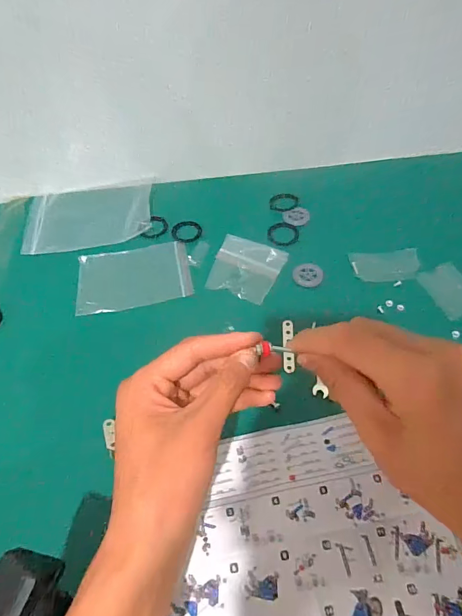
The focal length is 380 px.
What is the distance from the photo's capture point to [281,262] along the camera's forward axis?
0.44m

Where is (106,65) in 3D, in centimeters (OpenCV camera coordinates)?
(-15.8, -30.7, 48.8)

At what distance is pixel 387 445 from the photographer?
21.7cm

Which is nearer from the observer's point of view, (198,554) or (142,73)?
(198,554)

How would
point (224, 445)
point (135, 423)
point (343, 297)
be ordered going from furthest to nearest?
point (343, 297) → point (224, 445) → point (135, 423)

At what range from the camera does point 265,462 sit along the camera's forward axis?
1.052 ft

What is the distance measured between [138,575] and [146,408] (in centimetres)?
8.4

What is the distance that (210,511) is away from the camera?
0.991 feet

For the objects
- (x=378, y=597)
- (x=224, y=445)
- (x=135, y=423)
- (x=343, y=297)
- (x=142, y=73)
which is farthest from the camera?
(x=142, y=73)

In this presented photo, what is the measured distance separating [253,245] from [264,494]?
0.868ft

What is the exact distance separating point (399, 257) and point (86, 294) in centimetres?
35.5

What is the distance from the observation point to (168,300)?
1.388 ft

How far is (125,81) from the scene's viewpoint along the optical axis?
19.62 inches

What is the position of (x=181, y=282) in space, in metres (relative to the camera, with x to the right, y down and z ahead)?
(-0.056, -0.029, 0.435)

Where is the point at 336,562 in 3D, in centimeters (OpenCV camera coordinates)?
(7.6, 18.4, 27.8)

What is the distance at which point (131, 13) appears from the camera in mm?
465

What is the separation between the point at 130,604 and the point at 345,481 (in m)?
0.18

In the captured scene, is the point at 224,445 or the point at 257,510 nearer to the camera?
the point at 257,510

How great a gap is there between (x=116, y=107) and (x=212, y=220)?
0.659 feet

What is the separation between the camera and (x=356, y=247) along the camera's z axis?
449mm

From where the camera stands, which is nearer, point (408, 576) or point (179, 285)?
point (408, 576)

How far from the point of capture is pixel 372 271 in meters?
0.43

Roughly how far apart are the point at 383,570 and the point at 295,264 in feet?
0.95
